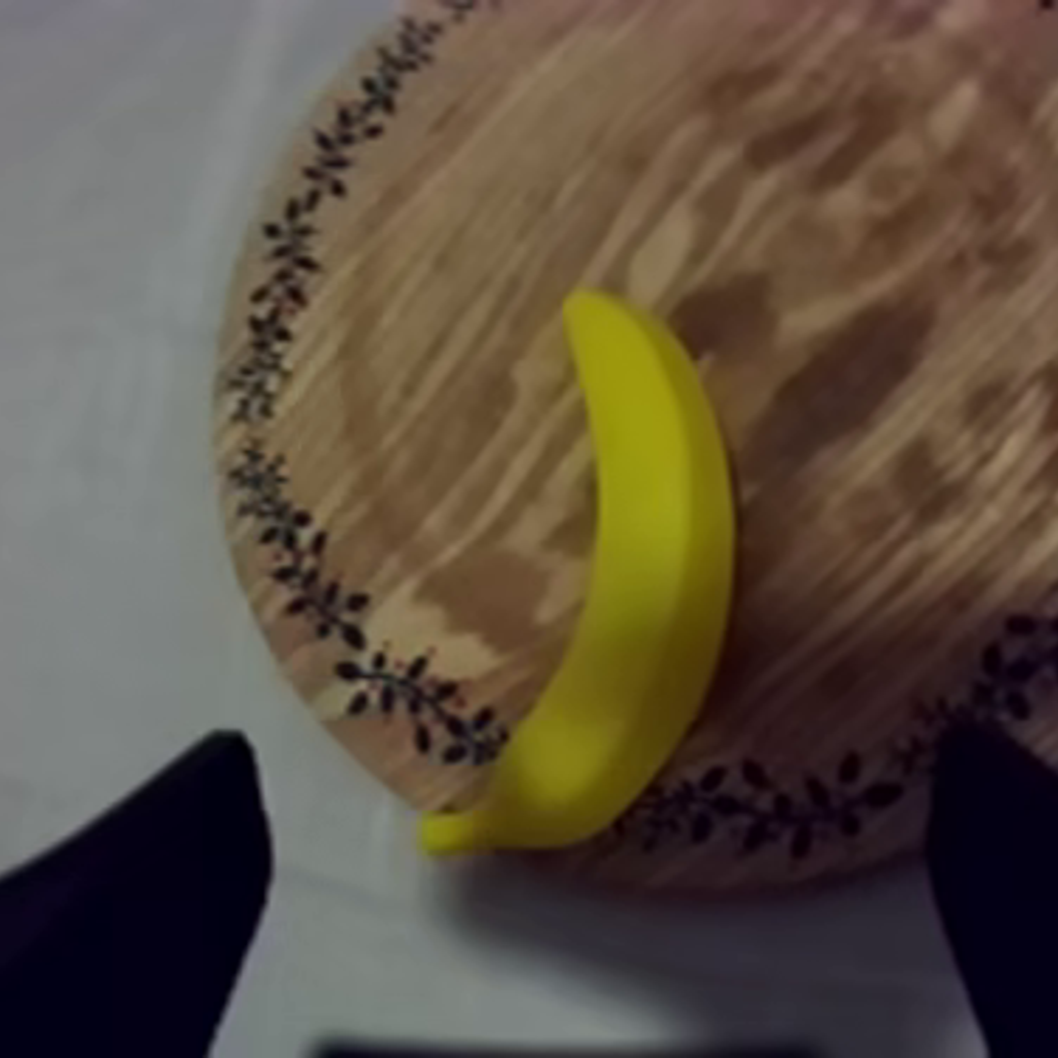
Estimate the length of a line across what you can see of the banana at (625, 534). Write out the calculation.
Real size ≈ 12.5 cm
Endpoints: (541, 846), (678, 344)
Size in pixels = √((678 - 541)² + (846 - 344)²) = 520 px
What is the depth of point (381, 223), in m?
0.326
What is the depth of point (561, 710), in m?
0.239
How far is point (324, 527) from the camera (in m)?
0.308
